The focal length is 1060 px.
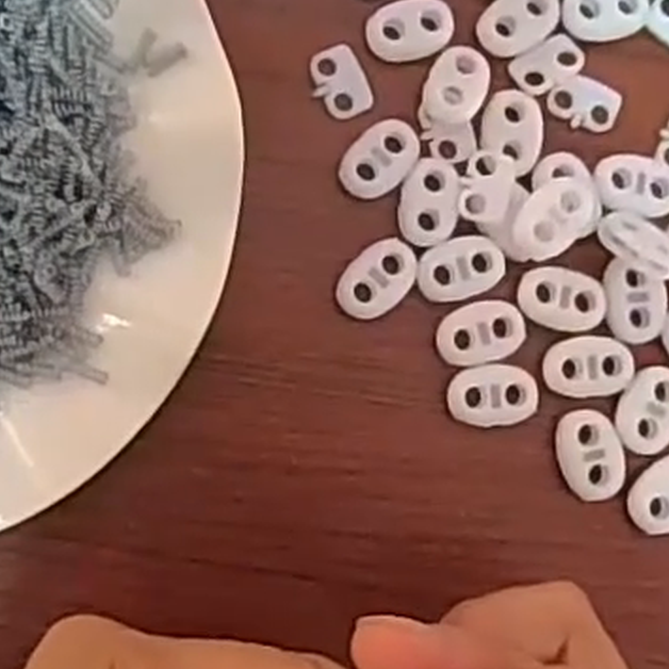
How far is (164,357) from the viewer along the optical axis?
0.821 ft

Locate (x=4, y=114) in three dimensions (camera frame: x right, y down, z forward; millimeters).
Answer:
(-80, -53, 247)

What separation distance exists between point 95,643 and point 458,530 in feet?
0.398

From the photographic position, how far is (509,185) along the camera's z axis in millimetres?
278

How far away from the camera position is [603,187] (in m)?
0.285

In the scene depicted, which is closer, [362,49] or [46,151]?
[46,151]

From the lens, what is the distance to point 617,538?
0.930 ft

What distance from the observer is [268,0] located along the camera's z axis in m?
0.281

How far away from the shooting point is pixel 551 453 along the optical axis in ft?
0.929

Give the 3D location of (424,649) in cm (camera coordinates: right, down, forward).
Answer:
(1.5, 5.4, 18.7)

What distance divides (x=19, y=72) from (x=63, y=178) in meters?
0.028

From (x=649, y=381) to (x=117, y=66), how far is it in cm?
15.6

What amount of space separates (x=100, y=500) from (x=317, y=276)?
8.0cm

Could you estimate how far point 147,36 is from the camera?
0.841ft

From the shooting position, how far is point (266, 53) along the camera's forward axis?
0.913 ft

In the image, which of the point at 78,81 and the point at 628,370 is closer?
the point at 78,81

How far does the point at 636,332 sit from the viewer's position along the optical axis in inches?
11.19

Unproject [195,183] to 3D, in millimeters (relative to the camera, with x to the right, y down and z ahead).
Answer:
(-34, -36, 252)

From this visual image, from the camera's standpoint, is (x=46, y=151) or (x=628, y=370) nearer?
(x=46, y=151)

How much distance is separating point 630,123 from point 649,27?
26mm

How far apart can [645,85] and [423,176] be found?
66mm
